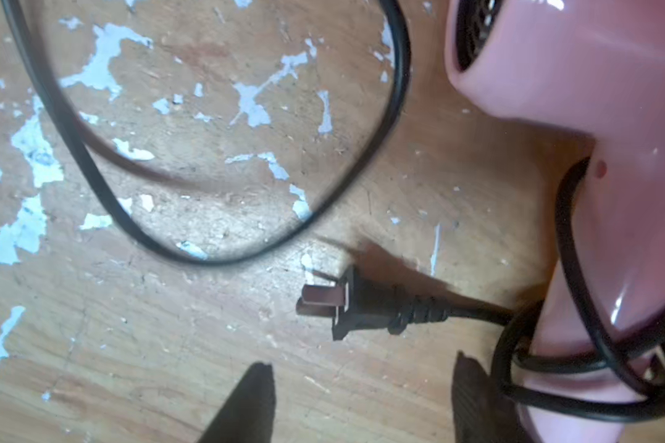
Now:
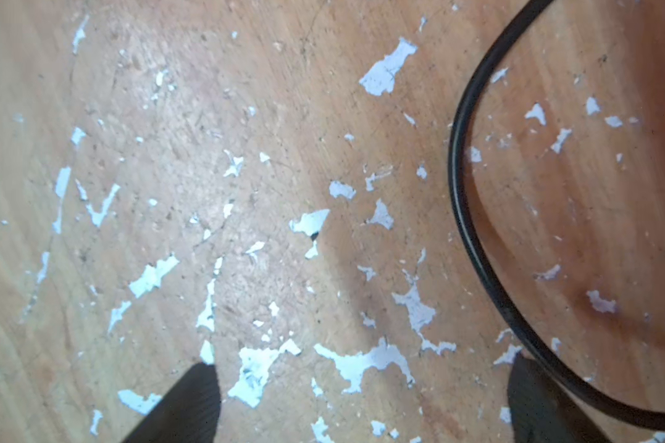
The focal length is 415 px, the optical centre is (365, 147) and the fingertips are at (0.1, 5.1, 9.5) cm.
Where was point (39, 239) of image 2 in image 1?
out of view
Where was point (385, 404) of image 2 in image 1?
[149, 80]
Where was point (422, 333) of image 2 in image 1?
out of view
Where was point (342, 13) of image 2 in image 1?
out of view
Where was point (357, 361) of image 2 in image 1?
[95, 65]
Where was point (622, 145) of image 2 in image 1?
out of view
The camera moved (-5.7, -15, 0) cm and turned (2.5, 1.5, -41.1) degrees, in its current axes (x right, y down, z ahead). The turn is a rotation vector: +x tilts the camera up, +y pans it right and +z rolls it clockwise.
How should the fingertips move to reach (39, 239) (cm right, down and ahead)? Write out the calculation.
Same point in image 1: out of view, so can't triangulate
Depth by eye ≈ 14.7 cm
Right of the camera ≈ -11.6 cm
Down from the camera ≈ 3.0 cm
From the fingertips = (right, down, depth) − fingertips = (-11.6, 3.0, 14.7) − (0.1, 5.1, 9.5) = (-11.7, -2.1, 5.2) cm
Between the fingers? no
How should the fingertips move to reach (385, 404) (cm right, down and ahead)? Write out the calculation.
Same point in image 1: (149, 80)
Lens distortion: small
Without the rotation = (149, 80) rotated by (-2.5, -1.5, 41.1) degrees = (230, -32)
Disparity in y = -32 − 404 = -436 px
Pixels from centre = -32 − 147 = -179 px
Depth = (focal length × move down − pixels from centre × move ahead) / disparity = (415 × (-15) − (-179) × 0) / (-436) = (-6225 − 0) / (-436) = -6225 / (-436) = 14.3 cm
Right of the camera ≈ 0.7 cm
Down from the camera ≈ 8.3 cm
From the fingertips = (right, down, depth) − fingertips = (0.7, 8.3, 14.3) − (0.1, 5.1, 9.5) = (0.6, 3.2, 4.8) cm
Between the fingers? no
